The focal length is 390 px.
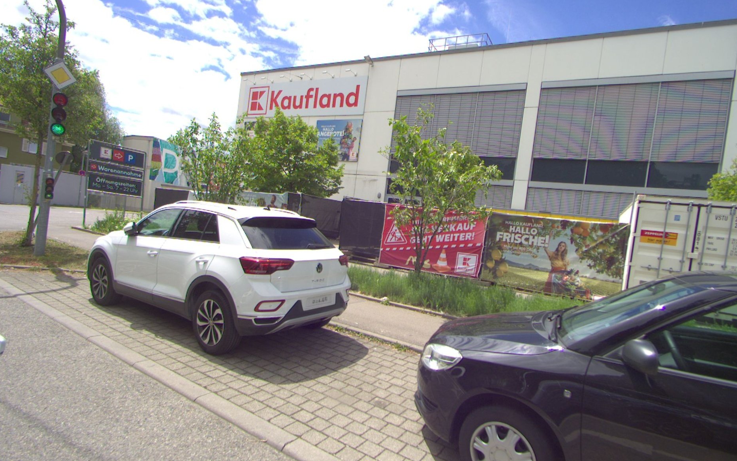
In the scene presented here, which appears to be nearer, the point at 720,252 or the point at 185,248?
the point at 185,248

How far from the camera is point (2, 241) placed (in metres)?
10.4

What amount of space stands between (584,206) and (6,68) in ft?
67.4

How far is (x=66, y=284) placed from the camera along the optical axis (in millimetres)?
6620

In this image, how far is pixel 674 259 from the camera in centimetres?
918

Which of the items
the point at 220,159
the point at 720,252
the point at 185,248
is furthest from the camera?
the point at 220,159

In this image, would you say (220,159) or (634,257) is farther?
(220,159)

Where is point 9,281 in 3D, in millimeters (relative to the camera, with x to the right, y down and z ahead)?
(-5853, 801, 6378)

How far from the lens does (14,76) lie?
868 cm

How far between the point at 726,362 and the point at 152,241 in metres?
5.78

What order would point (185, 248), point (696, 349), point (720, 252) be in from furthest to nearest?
point (720, 252) → point (185, 248) → point (696, 349)

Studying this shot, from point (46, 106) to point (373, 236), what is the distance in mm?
9402

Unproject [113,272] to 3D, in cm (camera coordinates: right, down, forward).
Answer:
(-343, 54, 525)

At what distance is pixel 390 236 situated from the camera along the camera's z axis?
13.3 metres

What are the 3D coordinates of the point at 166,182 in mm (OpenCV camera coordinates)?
(-29972, -6877, 58235)

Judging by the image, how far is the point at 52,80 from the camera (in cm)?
792

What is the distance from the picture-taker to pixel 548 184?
62.3ft

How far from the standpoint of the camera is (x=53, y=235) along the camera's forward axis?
12.6 meters

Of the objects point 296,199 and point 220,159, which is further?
point 296,199

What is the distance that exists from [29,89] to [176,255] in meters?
7.54

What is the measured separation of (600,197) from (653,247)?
31.2 feet

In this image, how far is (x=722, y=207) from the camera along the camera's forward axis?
878 cm

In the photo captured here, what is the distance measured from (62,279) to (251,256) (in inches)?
201
